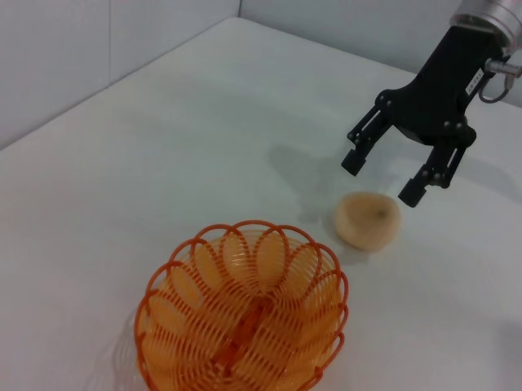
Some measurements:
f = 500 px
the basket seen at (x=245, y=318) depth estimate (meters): 0.396
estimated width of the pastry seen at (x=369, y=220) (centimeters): 6.5
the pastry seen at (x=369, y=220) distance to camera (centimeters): 50.0
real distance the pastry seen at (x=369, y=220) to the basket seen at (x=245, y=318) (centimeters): 17.6
